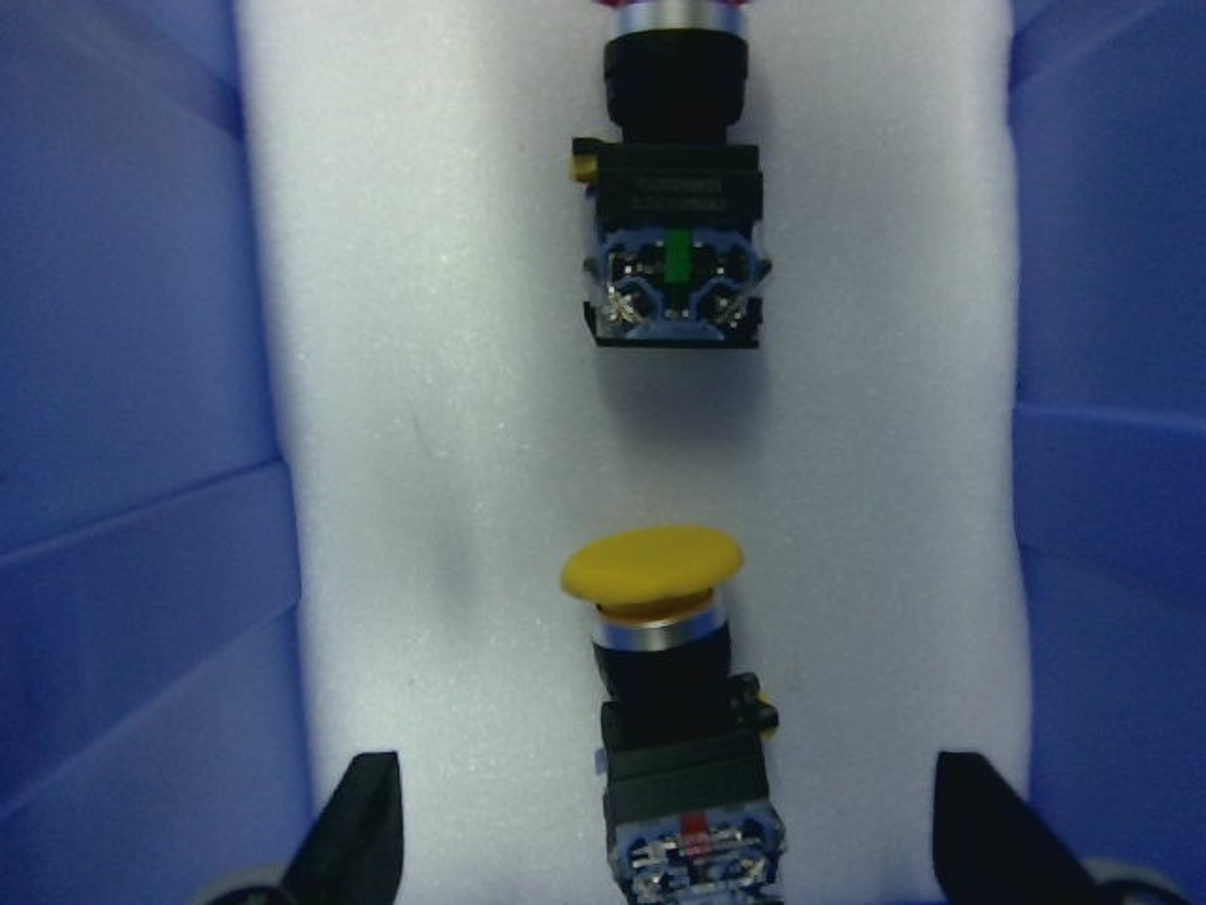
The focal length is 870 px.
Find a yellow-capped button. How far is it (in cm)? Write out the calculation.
Pixel: (647, 566)
Edges: (561, 582), (740, 555)
Size in pixels = sqrt((740 - 561)^2 + (582 - 555)^2) = 181 px
Physical size: about 4.1 cm
Depth = focal length * physical size / size in pixels = 870 * 4.1 / 181 = 19.7 cm
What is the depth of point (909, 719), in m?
0.212
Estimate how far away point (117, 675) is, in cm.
13.0
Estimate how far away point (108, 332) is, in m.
0.137
